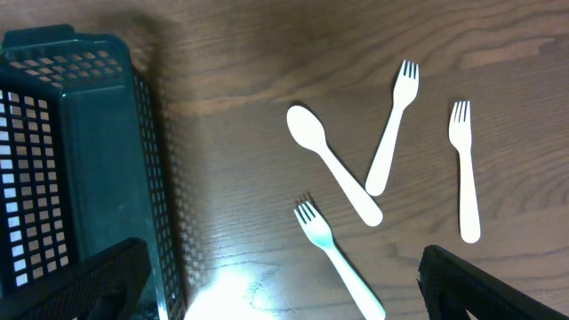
1. If a robot told to pick up whichever of the white spoon at (305, 125) or the white fork at (405, 89) is on the right grabbed the wrong one, which did it grab? Answer in JSON.
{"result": "the white spoon"}
2. Which direction word would mislead someone about where the white fork at (405, 89) is relative to the white spoon at (305, 125), left or right? Answer in JSON.
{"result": "left"}
